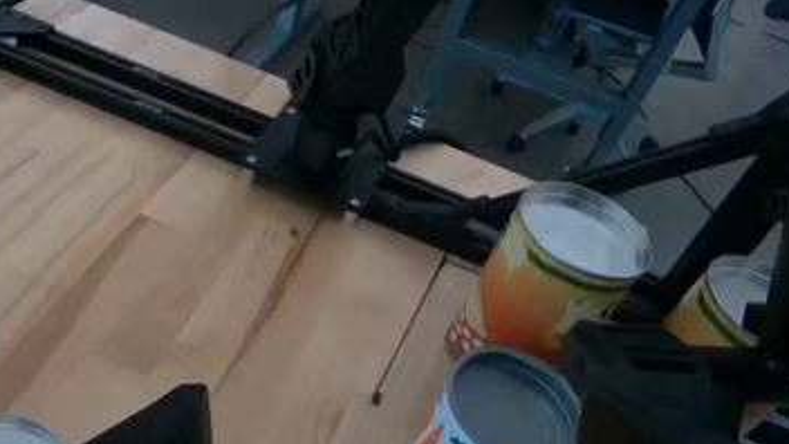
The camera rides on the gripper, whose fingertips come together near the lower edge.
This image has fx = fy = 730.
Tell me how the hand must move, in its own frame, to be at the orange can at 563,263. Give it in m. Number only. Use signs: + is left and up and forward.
(-0.091, -0.042, 0.221)
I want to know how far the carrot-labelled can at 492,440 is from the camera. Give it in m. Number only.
0.302
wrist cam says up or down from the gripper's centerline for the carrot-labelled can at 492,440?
down
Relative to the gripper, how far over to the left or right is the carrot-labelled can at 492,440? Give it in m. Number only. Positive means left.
-0.052
